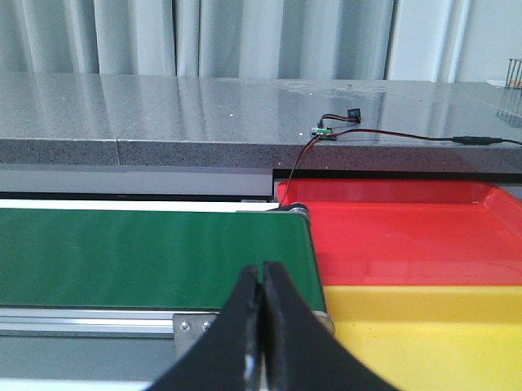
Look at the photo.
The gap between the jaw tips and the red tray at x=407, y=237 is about forty-four centimetres.
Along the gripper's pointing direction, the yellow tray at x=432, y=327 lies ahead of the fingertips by twenty centimetres.
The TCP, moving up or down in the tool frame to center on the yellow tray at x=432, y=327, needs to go eighteen centimetres down.
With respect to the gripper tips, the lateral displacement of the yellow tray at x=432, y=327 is fifteen centimetres to the right.
